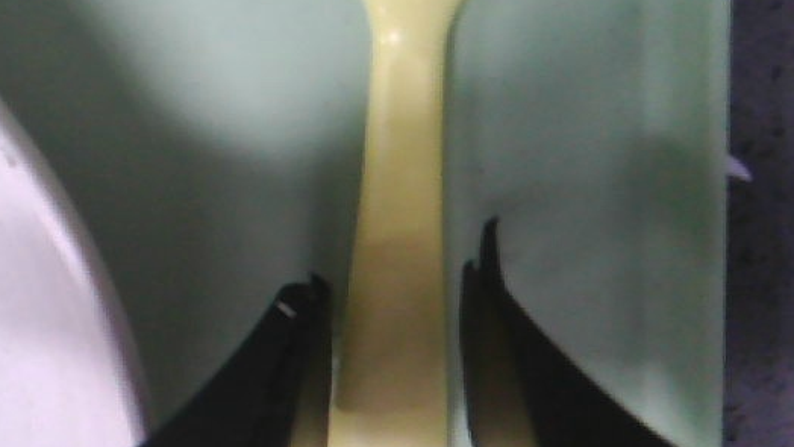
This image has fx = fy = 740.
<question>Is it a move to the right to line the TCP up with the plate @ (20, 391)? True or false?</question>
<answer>false</answer>
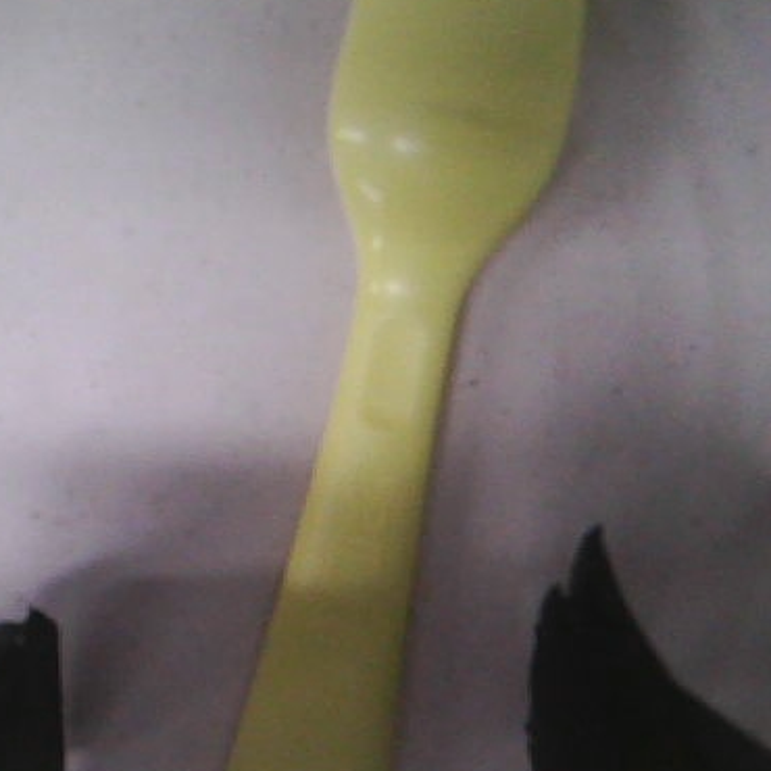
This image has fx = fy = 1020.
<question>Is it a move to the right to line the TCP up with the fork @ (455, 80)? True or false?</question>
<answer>true</answer>
